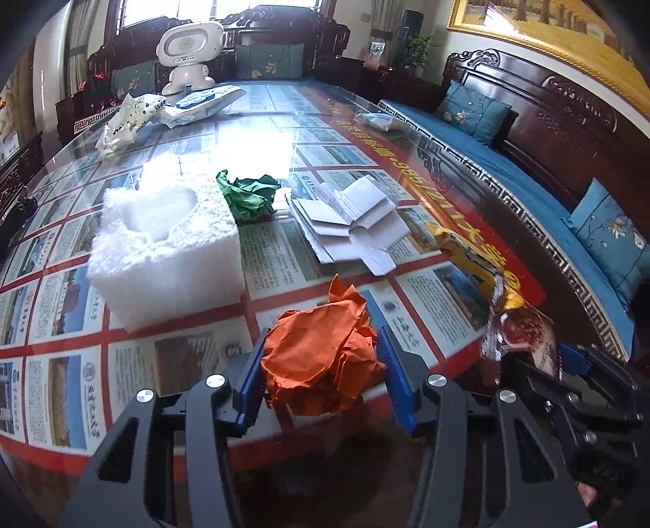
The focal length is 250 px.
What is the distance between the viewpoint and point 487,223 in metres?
0.278

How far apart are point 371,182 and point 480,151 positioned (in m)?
1.110

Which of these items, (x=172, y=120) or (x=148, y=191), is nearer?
(x=148, y=191)

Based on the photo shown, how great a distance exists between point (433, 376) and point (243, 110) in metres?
0.573

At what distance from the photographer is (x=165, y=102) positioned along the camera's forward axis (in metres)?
0.323

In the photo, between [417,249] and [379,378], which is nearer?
[379,378]

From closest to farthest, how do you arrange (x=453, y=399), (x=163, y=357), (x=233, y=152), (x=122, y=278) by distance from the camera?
(x=453, y=399) → (x=122, y=278) → (x=163, y=357) → (x=233, y=152)

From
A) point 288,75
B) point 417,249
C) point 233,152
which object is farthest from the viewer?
point 288,75

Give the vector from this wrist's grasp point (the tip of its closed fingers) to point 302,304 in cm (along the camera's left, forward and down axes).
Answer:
(1.5, 2.6, -1.4)

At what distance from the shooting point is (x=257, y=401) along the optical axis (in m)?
0.082

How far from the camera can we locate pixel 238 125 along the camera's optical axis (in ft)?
1.198

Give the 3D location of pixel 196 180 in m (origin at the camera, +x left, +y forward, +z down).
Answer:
(0.087, 0.144, -0.061)

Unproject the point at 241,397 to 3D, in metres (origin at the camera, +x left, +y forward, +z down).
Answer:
(0.027, 0.070, 0.041)

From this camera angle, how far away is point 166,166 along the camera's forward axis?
24.8 centimetres

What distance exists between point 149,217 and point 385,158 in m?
0.328

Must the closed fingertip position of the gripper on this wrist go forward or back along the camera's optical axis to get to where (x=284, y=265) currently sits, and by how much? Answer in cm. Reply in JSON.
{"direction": "forward", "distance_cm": 4.4}

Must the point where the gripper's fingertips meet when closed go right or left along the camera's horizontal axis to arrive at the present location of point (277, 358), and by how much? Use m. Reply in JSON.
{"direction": "left", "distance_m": 0.018}

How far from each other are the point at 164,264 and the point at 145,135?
42.1cm

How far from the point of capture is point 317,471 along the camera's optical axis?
9.3cm

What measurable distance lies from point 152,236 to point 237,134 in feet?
1.006

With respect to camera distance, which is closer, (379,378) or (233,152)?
(379,378)

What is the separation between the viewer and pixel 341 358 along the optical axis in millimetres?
86

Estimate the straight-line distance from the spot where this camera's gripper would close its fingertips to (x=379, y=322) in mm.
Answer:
43

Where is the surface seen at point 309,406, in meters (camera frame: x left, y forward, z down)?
(0.006, 0.088, 0.053)

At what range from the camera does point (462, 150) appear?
2.716ft

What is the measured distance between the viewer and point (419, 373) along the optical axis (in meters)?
0.083

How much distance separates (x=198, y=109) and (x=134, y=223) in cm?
37.1
